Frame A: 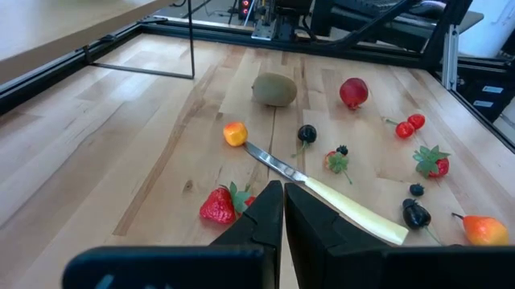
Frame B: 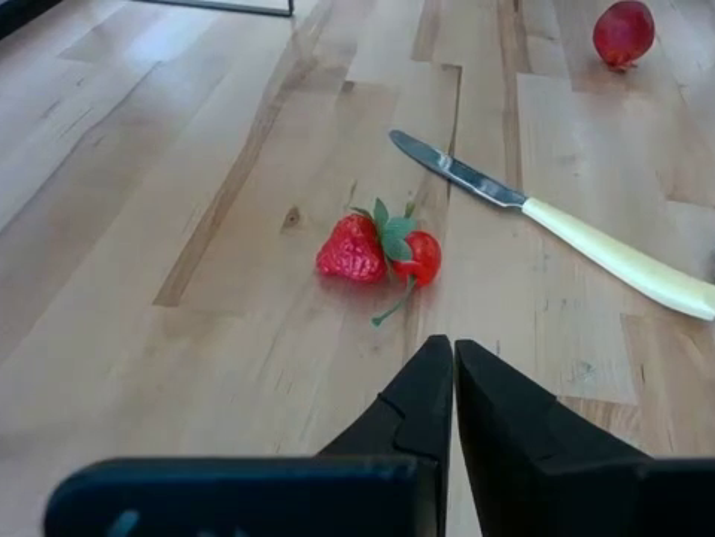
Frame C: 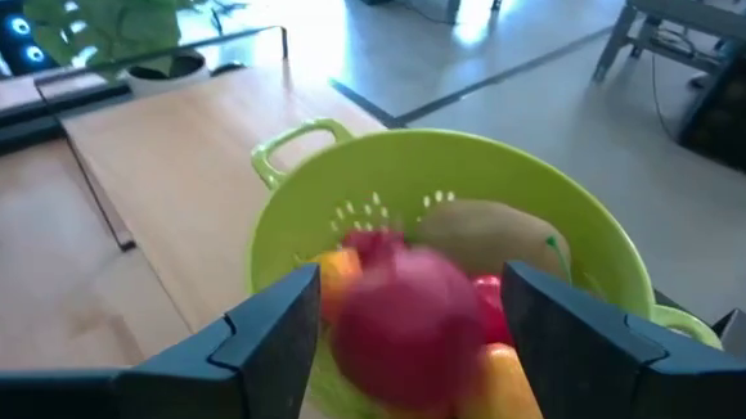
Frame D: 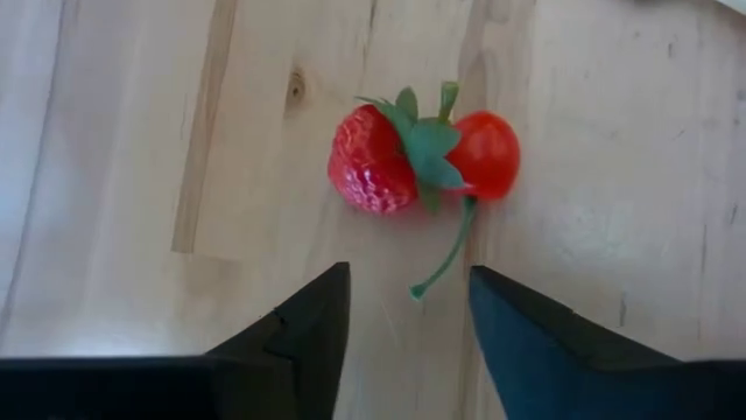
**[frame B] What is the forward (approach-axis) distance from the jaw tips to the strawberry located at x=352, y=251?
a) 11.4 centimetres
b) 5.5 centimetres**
a

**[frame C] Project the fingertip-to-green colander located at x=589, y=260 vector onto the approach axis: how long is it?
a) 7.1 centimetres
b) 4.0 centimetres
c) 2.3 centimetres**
a

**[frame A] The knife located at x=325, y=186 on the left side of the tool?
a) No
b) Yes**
a

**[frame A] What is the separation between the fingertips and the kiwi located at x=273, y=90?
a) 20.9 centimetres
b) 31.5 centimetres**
b

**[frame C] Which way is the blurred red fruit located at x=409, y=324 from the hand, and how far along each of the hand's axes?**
left 0.2 centimetres, down 1.7 centimetres and forward 0.6 centimetres

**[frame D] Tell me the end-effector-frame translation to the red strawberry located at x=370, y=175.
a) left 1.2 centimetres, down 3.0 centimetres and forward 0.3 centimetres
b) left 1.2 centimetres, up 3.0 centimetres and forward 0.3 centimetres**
b

